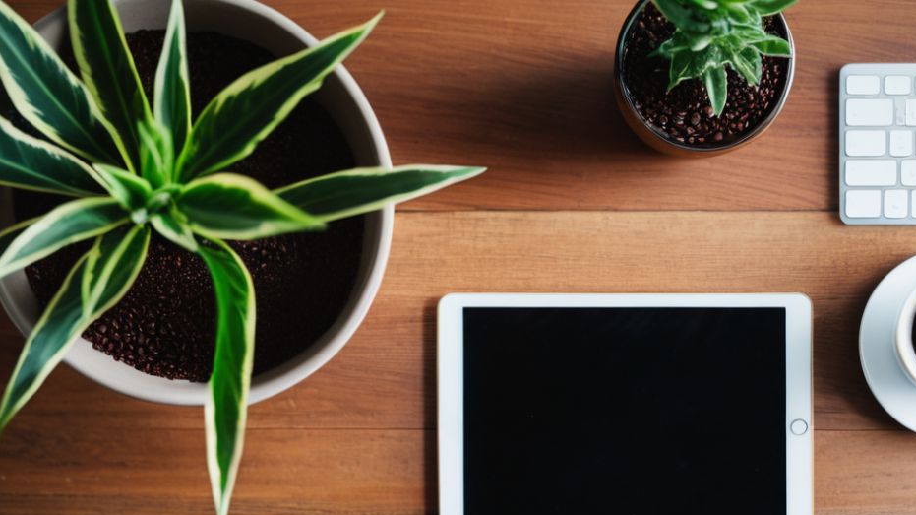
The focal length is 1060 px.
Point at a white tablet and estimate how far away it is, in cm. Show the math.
Position in the image: (626, 425)
Endpoints: (440, 422), (810, 427)
Apparent span = sqrt((810 - 440)^2 + (427 - 422)^2) = 370 px
Physical span ≈ 24.4 cm
Depth = focal length * physical span / apparent span = 1060 * 24.4 / 370 = 69.9 cm
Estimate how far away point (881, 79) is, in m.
0.689
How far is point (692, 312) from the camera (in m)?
0.693
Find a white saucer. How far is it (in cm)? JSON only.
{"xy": [913, 395], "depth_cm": 67.8}
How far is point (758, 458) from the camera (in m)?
0.697
